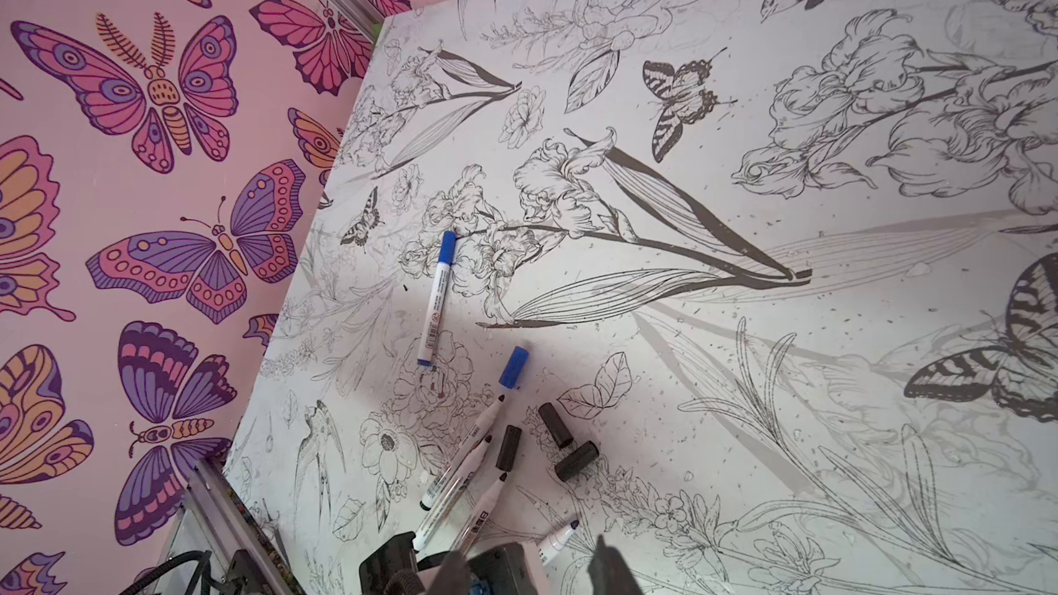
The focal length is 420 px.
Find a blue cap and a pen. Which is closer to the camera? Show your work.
Blue cap: pixel (520, 354), depth ≈ 36.8 cm
Pen: pixel (429, 339), depth ≈ 43.5 cm
Compare the depths: 36.8 < 43.5
Answer: blue cap
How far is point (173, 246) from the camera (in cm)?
58.7
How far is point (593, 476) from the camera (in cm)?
31.8
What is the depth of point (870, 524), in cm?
22.8
